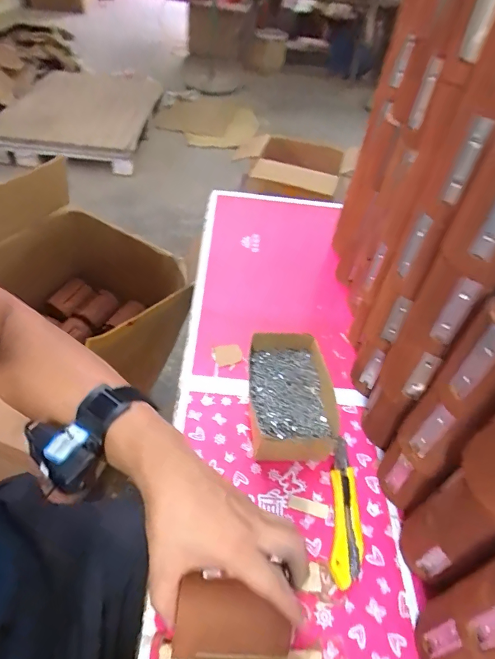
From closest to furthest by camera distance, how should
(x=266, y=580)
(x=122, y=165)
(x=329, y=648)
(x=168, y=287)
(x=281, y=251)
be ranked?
(x=266, y=580) → (x=329, y=648) → (x=168, y=287) → (x=281, y=251) → (x=122, y=165)

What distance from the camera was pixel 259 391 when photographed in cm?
59.5

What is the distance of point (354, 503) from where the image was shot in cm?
51.3

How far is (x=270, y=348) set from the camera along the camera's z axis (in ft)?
2.076

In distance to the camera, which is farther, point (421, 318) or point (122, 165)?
point (122, 165)

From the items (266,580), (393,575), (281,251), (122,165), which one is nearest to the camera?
(266,580)

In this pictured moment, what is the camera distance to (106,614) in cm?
45.1

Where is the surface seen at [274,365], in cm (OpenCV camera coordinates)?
(4.0, 5.3, 62.6)

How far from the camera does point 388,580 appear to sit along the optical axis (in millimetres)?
464

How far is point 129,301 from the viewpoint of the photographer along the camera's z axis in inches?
41.63

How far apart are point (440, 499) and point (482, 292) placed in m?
0.193

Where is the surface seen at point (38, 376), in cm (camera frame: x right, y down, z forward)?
(-19.1, 4.3, 38.7)

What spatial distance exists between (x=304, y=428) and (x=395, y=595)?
0.675 ft

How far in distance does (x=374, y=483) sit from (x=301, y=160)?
5.478 ft

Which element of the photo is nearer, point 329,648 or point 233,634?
point 233,634

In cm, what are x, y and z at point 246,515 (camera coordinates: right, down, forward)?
(-0.1, 16.2, 36.9)

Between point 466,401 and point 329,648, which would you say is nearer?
point 466,401

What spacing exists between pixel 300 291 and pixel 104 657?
0.865m

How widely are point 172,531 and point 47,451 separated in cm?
12.3

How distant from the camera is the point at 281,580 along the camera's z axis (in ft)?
1.152

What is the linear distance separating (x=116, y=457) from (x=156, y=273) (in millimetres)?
697

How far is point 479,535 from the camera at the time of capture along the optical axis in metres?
0.350

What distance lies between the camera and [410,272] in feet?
1.552
